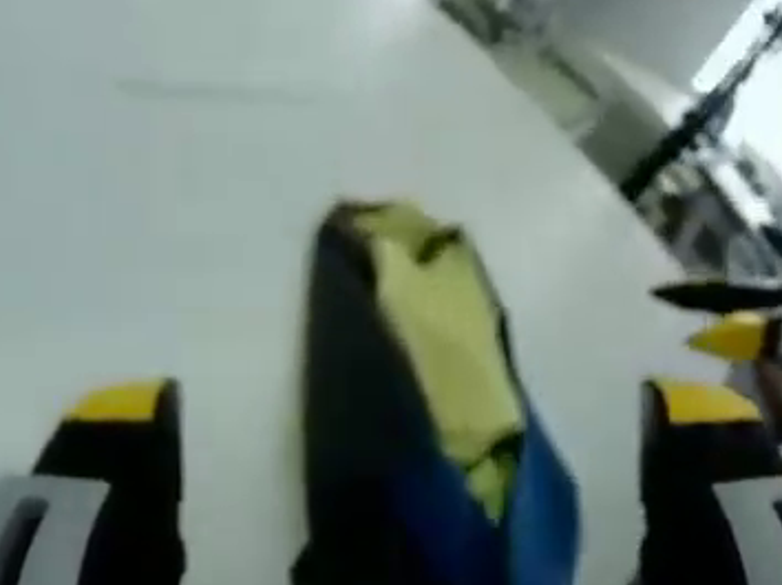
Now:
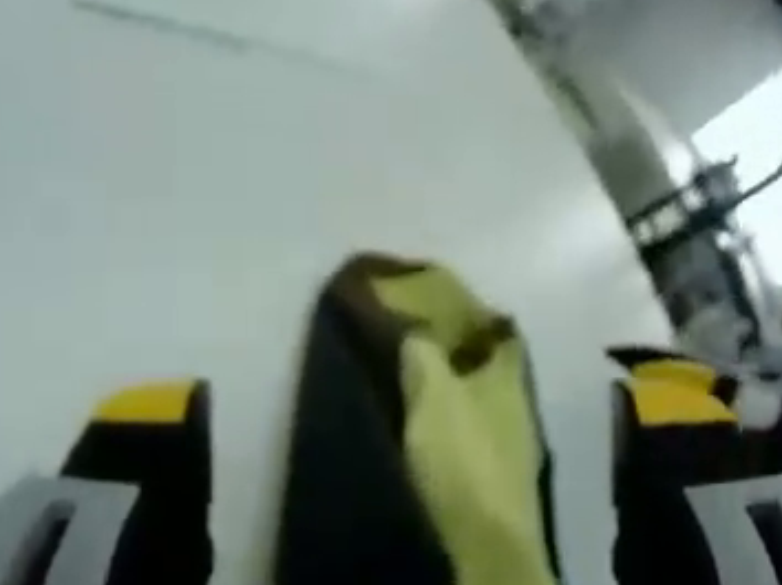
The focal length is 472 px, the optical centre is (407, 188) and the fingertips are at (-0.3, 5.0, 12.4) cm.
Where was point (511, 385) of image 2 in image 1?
[465, 271]
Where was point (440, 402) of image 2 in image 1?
[403, 276]
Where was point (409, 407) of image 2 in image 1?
[381, 279]
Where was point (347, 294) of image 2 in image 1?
[338, 225]
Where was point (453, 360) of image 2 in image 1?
[417, 259]
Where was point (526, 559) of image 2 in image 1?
[488, 371]
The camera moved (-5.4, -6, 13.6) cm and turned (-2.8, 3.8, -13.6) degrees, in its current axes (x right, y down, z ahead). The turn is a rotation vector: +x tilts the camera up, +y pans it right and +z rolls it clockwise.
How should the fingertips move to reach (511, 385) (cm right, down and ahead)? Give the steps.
Match in image 1: (465, 271)
Lens distortion: too large to triangulate
Depth by eye ≈ 25.5 cm
Right of the camera ≈ 6.1 cm
Down from the camera ≈ 11.6 cm
Offset = (right, down, depth) - fingertips = (6.1, 11.6, 25.5) - (-0.3, 5.0, 12.4) = (6.4, 6.6, 13.1) cm
If I closed now, would that point be between the fingertips? no
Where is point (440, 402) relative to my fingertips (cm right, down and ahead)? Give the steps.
Match in image 1: (403, 276)
Lens distortion: too large to triangulate
Depth by eye ≈ 20.5 cm
Right of the camera ≈ 1.5 cm
Down from the camera ≈ 10.1 cm
Offset = (right, down, depth) - fingertips = (1.5, 10.1, 20.5) - (-0.3, 5.0, 12.4) = (1.8, 5.1, 8.1) cm
If I closed now, would that point be between the fingertips? no
